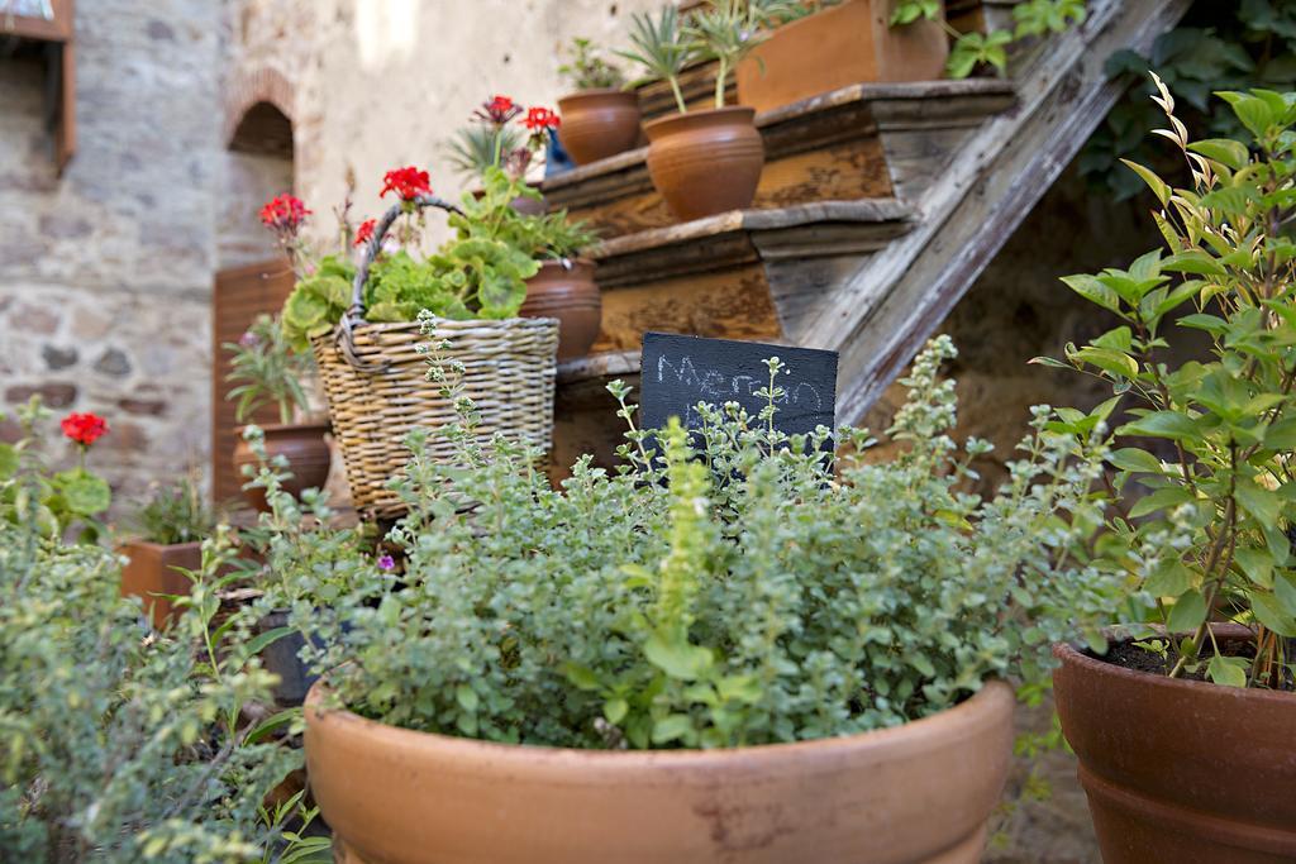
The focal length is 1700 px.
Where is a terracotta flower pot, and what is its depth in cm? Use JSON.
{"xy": [705, 160], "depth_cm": 286.5}
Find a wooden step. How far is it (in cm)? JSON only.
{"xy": [806, 153], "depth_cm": 306.8}
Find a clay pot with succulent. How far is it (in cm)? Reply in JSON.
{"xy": [279, 390], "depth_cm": 377.7}
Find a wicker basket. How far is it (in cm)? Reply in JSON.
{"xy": [414, 400], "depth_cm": 267.0}
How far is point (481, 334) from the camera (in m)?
2.639
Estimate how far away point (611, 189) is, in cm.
334.8
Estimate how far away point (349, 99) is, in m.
5.134
